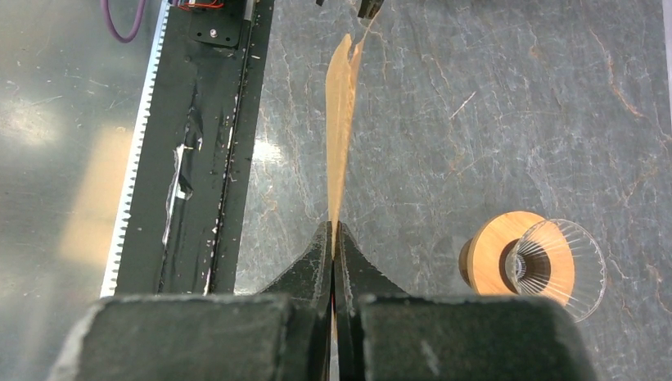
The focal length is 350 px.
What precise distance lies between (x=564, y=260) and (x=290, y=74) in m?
0.424

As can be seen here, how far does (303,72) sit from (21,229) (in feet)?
1.375

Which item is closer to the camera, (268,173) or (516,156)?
(268,173)

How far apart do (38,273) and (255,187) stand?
0.927 feet

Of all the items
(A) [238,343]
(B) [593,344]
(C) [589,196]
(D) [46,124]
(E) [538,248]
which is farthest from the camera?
(C) [589,196]

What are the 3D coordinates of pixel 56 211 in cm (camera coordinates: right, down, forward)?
(-35.6, 2.7, 44.6)

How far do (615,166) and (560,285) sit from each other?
345 millimetres

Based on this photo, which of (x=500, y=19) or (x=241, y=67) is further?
(x=500, y=19)

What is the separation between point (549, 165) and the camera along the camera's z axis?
561mm

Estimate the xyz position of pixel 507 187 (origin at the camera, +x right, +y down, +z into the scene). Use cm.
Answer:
(26.7, -0.5, 54.5)

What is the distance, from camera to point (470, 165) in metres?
0.542

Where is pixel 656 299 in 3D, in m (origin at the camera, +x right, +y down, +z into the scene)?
(0.508, 0.173, 0.552)

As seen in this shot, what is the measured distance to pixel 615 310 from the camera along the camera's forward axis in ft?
1.770

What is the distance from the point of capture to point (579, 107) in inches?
23.11

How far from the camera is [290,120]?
1.682 ft

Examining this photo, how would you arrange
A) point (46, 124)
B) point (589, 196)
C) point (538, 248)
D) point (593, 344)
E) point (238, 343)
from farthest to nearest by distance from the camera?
1. point (589, 196)
2. point (593, 344)
3. point (46, 124)
4. point (538, 248)
5. point (238, 343)

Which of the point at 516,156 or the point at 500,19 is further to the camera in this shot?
the point at 500,19

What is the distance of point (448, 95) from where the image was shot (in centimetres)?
55.5

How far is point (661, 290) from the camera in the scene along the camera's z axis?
1.823 feet

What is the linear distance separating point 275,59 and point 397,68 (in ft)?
0.617

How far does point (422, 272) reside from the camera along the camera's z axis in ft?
1.659

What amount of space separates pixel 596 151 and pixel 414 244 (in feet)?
1.171

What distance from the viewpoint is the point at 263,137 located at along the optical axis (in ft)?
1.651
